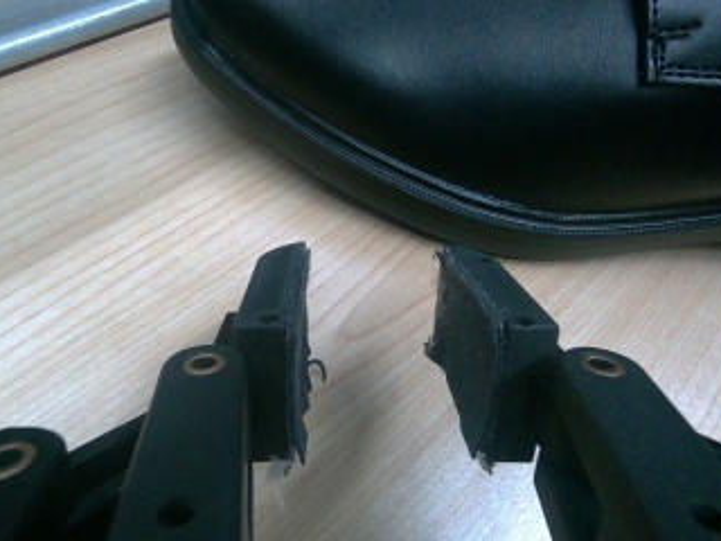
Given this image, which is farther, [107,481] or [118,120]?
[118,120]

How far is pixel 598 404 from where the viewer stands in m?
0.07

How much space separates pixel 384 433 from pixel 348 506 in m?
0.02

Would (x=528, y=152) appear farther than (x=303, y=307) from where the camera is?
Yes

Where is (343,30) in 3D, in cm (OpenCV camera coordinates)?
(-0.5, -6.4, 13.1)

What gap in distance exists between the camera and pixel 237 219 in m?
0.15

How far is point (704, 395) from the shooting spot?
0.14 m

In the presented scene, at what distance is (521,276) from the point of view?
15.7 centimetres

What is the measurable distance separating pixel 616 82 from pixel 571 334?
0.07 m

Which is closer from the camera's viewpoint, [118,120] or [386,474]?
[386,474]

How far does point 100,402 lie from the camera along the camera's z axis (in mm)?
116

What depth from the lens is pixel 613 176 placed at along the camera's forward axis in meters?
0.14

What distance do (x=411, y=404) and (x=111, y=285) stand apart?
3.50 inches

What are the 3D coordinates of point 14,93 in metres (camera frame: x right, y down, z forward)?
(-0.124, -0.064, 0.167)

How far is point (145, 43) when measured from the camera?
191 mm

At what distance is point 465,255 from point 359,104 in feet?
0.19

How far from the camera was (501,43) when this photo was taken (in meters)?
0.13

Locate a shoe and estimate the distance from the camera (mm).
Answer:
(481,102), 131 mm
